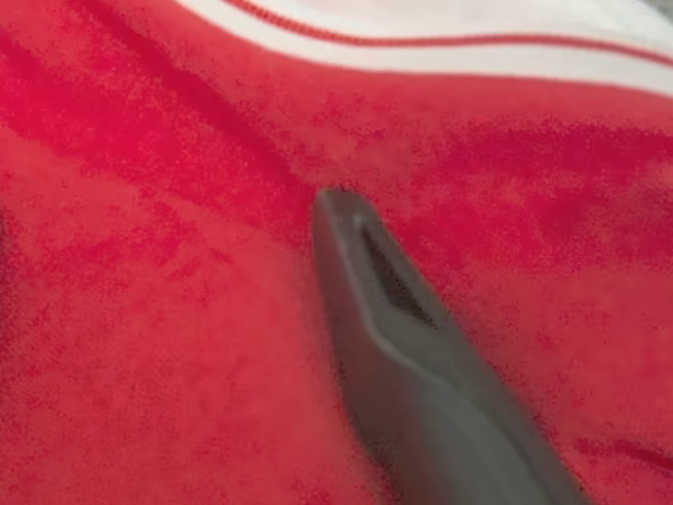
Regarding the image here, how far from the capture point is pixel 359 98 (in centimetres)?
11.0

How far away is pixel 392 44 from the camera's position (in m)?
0.113

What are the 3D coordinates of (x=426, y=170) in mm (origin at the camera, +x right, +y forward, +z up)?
(11, 112, 11)

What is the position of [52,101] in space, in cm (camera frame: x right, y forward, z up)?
(-4.1, 11.5, 2.2)

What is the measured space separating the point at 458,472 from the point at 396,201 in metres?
0.048

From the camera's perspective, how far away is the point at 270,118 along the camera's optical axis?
11.1cm

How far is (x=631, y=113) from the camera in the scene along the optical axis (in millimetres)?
107

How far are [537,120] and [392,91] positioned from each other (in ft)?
0.059

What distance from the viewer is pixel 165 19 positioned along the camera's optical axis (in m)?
0.110

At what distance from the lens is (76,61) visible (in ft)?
0.373

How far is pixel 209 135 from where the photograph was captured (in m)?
0.116

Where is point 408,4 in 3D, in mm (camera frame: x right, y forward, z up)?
(10, 114, 34)

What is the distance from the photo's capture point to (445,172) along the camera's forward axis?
112mm

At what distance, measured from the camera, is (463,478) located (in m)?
0.072
